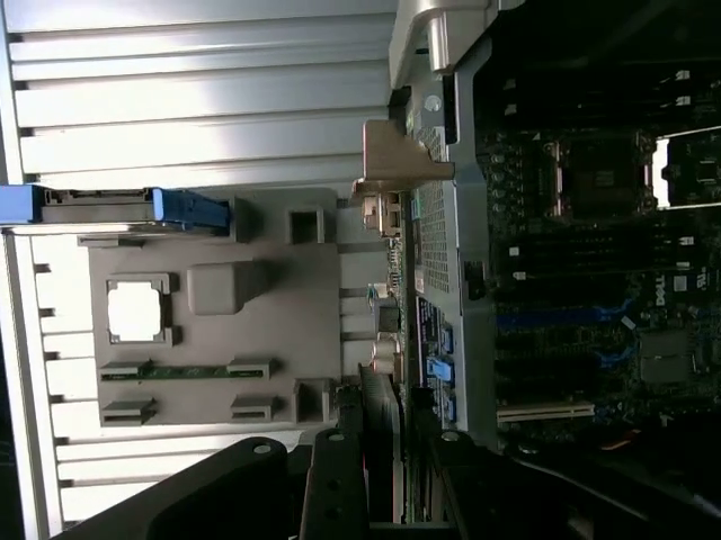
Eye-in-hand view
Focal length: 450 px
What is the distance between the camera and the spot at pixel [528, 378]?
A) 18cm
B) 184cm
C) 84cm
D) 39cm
D) 39cm
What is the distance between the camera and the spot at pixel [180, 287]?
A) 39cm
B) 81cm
A) 39cm
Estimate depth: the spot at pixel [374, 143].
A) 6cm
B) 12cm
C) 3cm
B) 12cm
